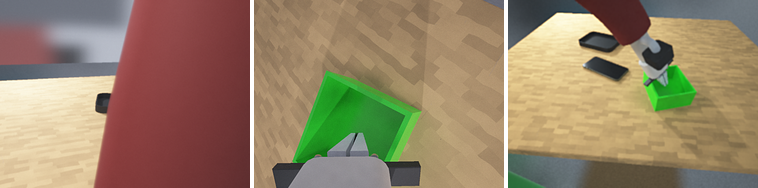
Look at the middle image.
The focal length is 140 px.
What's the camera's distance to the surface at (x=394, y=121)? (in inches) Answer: 6.8 in
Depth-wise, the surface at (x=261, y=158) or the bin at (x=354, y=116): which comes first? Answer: the bin at (x=354, y=116)
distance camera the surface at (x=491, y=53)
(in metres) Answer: 0.142 m
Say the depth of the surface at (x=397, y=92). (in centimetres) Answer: 17.8 cm
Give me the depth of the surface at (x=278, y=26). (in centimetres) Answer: 29.5 cm
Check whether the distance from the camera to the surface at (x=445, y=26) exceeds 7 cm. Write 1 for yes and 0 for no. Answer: 1
